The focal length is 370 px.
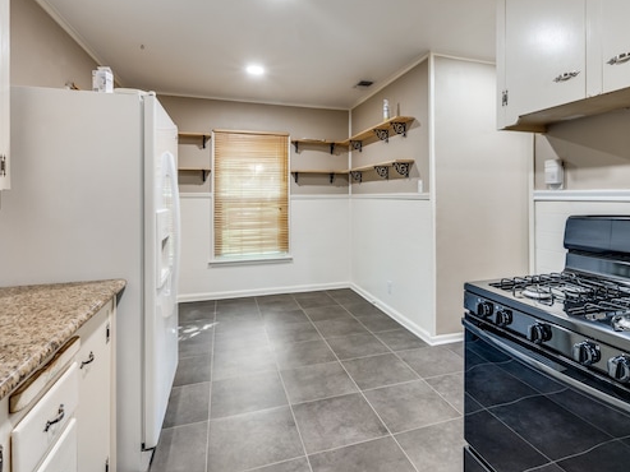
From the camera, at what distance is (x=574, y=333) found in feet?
3.33

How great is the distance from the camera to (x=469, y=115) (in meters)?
3.19

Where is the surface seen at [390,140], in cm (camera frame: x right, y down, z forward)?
(85, -105, 399)

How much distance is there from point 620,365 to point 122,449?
199cm

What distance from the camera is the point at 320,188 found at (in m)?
5.17

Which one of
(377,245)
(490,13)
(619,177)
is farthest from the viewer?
(377,245)

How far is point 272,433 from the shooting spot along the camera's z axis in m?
2.12

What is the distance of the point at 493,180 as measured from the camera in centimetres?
322

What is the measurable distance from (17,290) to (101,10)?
2103 millimetres

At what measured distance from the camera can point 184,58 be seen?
349 cm

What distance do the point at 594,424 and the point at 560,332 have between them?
247mm

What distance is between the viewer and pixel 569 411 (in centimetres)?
104

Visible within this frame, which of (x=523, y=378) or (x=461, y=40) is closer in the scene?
(x=523, y=378)

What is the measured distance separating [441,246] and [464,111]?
1239 mm

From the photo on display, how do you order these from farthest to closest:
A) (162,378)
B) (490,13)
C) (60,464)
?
(490,13), (162,378), (60,464)

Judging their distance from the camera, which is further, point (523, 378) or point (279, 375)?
point (279, 375)

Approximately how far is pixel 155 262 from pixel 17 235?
1.75ft

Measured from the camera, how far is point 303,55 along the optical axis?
3.36 meters

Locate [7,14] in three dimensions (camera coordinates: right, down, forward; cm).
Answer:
(-121, -88, 155)

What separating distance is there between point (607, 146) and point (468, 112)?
1.80 meters

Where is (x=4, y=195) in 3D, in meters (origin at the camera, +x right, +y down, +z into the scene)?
(-1.28, -0.17, 1.65)

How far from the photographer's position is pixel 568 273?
5.32 feet

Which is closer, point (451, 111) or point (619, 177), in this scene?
point (619, 177)
